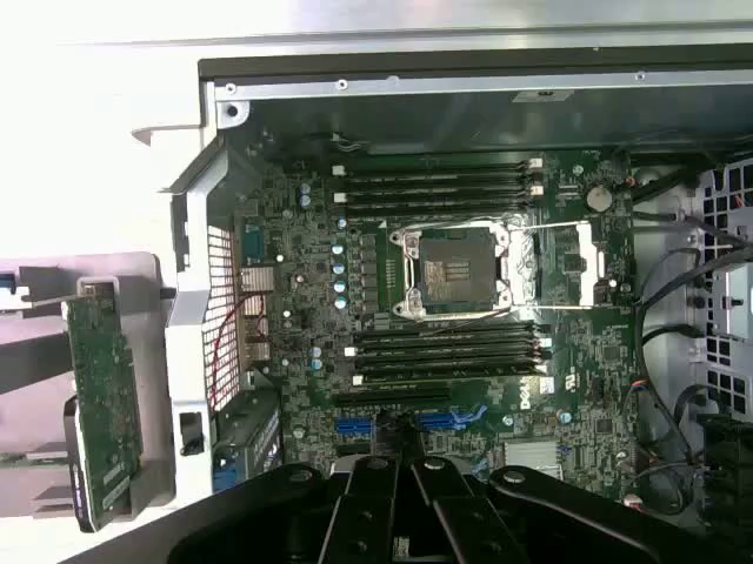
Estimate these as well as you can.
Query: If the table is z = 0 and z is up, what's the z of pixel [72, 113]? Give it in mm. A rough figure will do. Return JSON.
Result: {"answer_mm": 0}
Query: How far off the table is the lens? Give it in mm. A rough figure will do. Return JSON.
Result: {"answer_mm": 376}
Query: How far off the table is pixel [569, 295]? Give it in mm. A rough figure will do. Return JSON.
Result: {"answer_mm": 16}
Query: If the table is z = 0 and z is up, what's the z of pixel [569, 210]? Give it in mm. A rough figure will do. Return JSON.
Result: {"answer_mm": 17}
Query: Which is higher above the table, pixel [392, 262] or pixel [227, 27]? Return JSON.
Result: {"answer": "pixel [227, 27]"}
